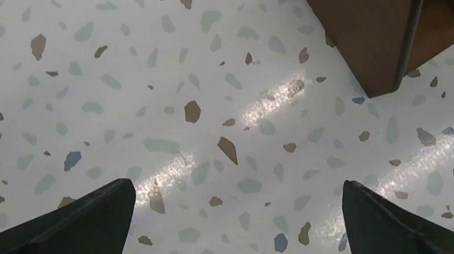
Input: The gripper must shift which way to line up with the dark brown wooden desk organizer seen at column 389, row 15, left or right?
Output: To grasp the dark brown wooden desk organizer seen at column 389, row 15, the jaws have to slide right.
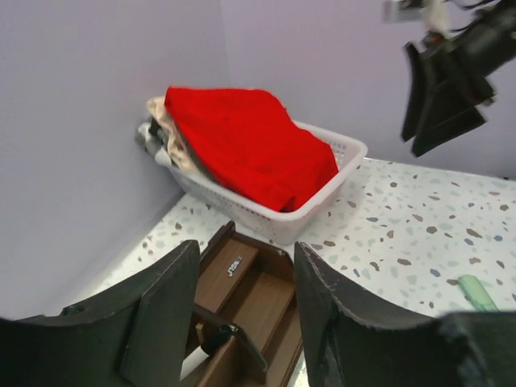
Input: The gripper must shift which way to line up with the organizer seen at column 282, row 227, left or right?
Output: To grasp the organizer seen at column 282, row 227, the jaws have to slide right.
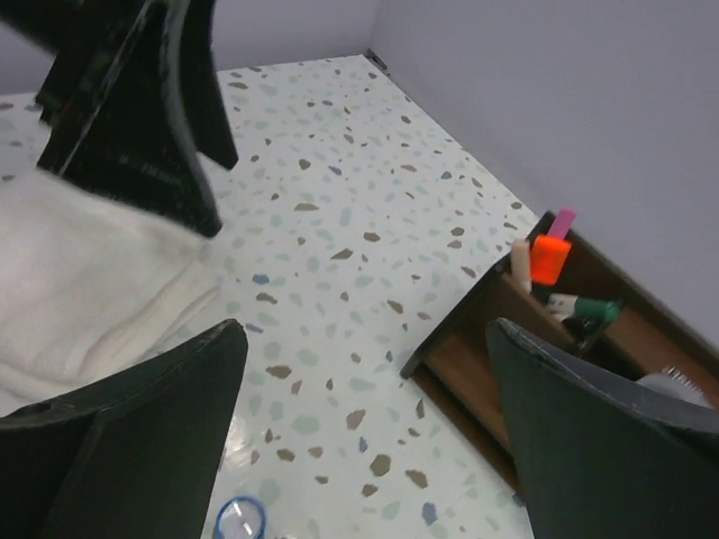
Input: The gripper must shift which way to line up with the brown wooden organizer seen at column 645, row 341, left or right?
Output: To grasp the brown wooden organizer seen at column 645, row 341, the jaws have to slide right.
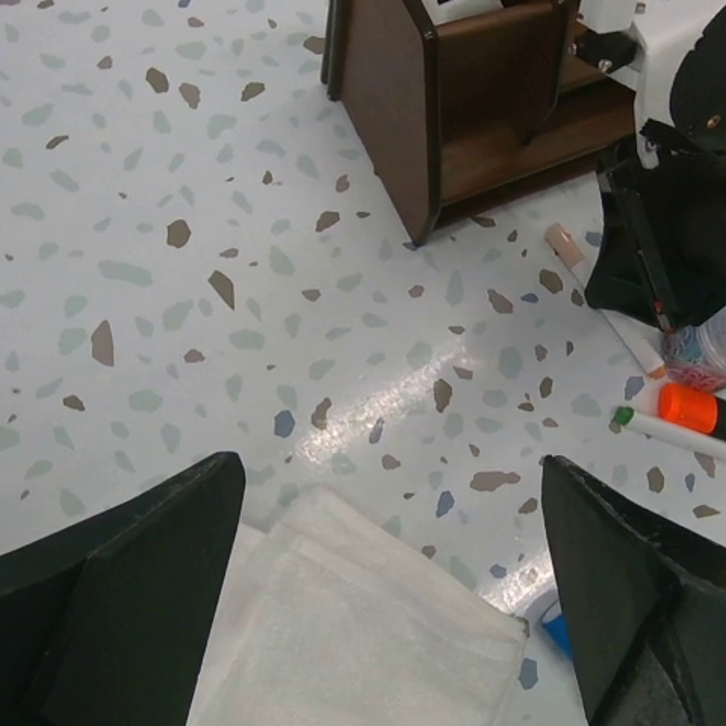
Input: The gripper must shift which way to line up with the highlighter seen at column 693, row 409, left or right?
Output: To grasp the highlighter seen at column 693, row 409, the jaws have to slide right.
